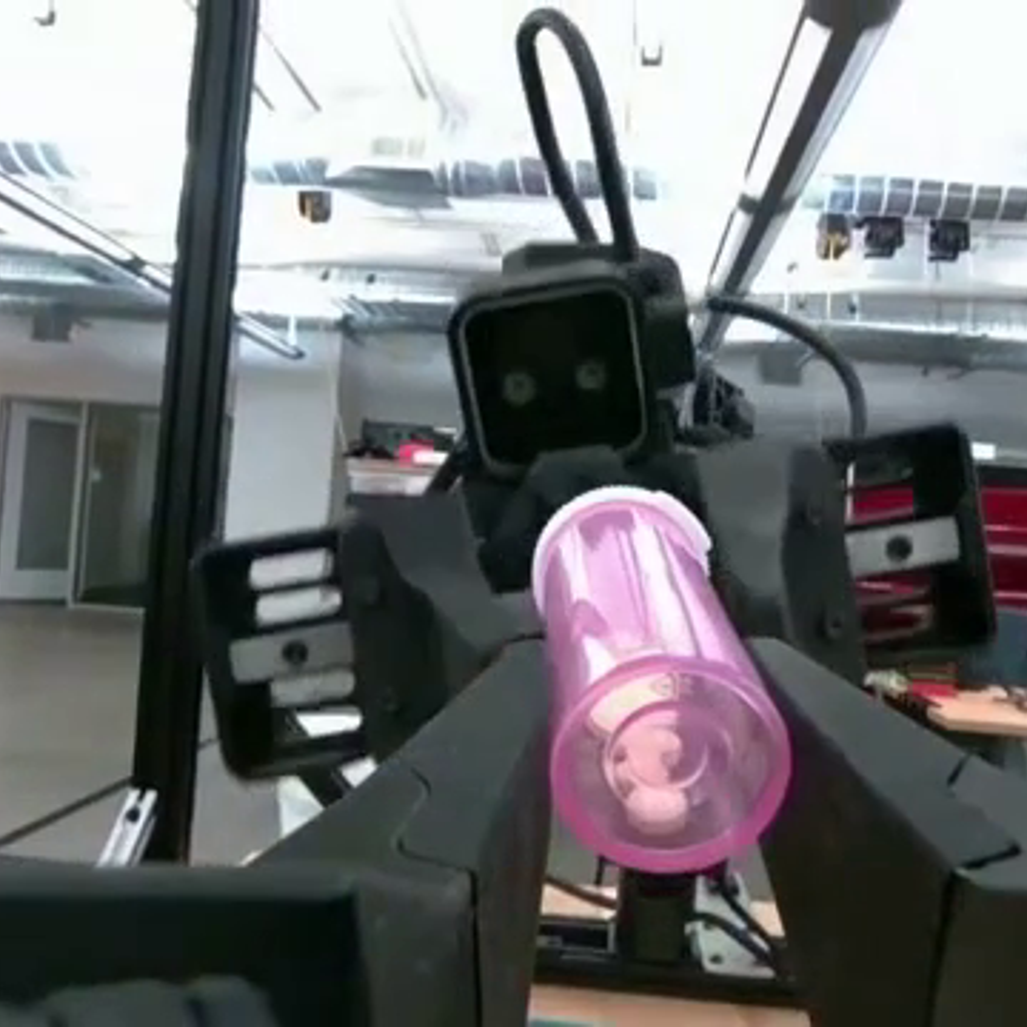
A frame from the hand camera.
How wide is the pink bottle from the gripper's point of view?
1.9 cm

